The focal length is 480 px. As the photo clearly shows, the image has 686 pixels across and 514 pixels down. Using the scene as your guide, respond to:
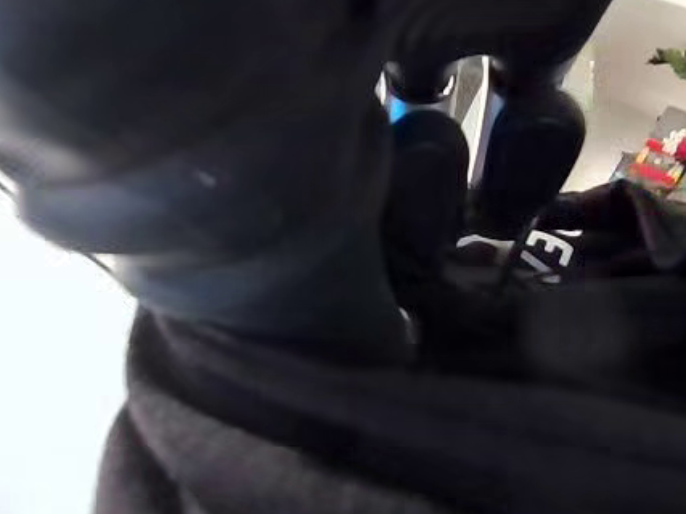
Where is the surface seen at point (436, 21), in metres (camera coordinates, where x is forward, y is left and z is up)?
(0.062, -0.012, 0.031)

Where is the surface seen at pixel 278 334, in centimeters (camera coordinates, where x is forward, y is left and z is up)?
(7.8, 1.0, -1.2)

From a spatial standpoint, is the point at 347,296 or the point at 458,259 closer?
the point at 347,296

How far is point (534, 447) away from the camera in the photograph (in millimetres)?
76

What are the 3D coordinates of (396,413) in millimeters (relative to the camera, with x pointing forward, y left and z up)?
(77, -8, -25)

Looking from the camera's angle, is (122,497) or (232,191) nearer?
(232,191)

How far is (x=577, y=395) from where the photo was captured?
8.5 cm

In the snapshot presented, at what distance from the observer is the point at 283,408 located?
7.7 centimetres

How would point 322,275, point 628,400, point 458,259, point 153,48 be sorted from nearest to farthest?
point 153,48 → point 322,275 → point 628,400 → point 458,259

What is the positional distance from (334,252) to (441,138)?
3.6 centimetres

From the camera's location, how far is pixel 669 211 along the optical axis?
0.13 m

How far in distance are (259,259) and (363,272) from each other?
0.02 meters

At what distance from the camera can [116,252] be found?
0.07 m

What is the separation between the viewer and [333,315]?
0.08m

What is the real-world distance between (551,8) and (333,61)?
34mm

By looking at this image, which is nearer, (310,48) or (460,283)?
(310,48)

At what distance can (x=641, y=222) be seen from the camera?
0.13 m

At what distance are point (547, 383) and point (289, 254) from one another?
2.62 inches

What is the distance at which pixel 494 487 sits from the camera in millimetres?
73

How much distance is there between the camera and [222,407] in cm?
7.9

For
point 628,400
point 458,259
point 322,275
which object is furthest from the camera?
point 458,259

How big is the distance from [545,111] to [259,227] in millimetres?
60
